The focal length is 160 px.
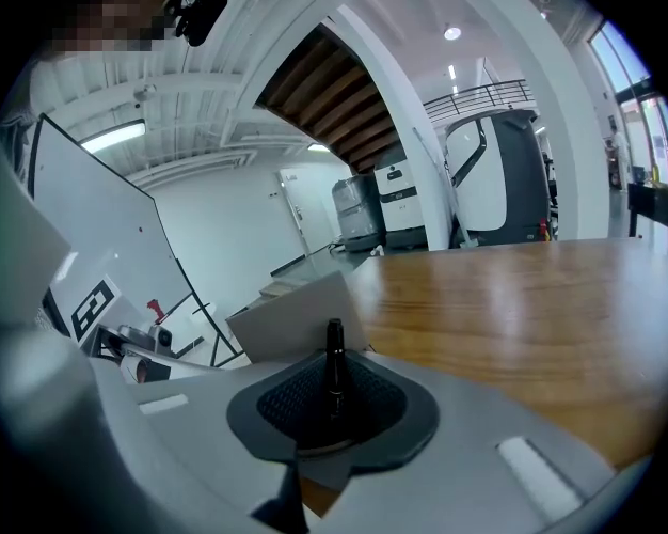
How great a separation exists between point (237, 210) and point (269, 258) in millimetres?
1058

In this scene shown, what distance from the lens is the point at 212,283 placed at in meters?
2.28

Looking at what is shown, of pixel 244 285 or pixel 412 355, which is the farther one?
pixel 244 285

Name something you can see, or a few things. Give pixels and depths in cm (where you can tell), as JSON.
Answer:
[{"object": "holder", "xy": [274, 409]}, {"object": "black marker", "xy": [334, 359], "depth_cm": 9.6}]

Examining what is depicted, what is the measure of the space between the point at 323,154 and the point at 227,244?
128.55 inches

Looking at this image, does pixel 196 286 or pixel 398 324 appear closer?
pixel 398 324

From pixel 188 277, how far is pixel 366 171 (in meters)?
3.48

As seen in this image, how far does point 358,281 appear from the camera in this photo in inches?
18.45

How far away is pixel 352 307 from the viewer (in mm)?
110

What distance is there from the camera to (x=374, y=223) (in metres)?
2.11

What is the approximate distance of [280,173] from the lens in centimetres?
301.7

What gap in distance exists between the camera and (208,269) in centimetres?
225.0

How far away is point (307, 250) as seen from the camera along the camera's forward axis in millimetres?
3504

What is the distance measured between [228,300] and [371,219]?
2.62 metres

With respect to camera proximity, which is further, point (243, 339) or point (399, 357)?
point (399, 357)

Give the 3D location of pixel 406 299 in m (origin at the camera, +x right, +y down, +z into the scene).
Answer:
(0.147, 0.067, 0.309)

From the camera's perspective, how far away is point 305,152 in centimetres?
342.8

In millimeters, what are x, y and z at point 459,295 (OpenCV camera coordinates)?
(233, 53, 253)
